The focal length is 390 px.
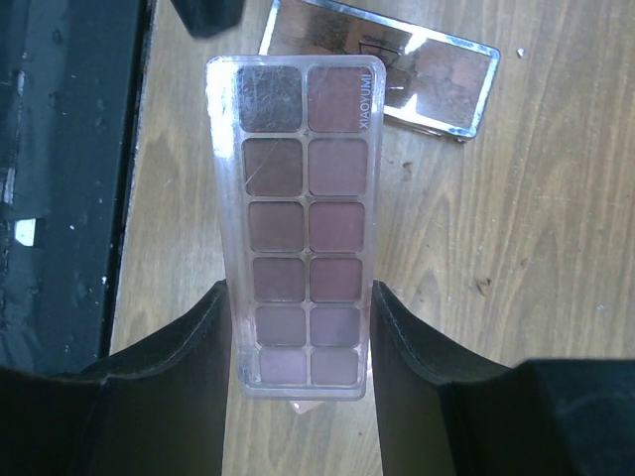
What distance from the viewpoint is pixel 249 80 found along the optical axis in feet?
0.364

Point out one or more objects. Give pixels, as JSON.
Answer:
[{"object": "clear plastic eyeshadow palette", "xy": [303, 218]}]

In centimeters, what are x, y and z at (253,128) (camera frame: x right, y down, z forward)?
(-2.0, -3.3, 11.6)

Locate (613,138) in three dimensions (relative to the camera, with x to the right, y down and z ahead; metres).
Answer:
(0.173, -0.060, 0.226)

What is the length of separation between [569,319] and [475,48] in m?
0.170

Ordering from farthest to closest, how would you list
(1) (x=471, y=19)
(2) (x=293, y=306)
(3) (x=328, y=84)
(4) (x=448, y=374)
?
1. (1) (x=471, y=19)
2. (2) (x=293, y=306)
3. (3) (x=328, y=84)
4. (4) (x=448, y=374)

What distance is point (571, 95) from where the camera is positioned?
22.5 cm

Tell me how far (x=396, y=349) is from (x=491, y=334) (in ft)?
0.587

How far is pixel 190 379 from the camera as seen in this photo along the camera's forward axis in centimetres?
8.2

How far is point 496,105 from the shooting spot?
0.226 m

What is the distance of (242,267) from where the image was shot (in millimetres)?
134

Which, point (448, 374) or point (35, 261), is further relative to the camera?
point (35, 261)

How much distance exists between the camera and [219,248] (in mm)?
234

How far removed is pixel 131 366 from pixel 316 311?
75 mm

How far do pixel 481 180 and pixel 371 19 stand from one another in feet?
0.365

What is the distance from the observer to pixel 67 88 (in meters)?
0.229

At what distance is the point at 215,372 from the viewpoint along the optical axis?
10.1cm

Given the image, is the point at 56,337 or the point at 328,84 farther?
the point at 56,337
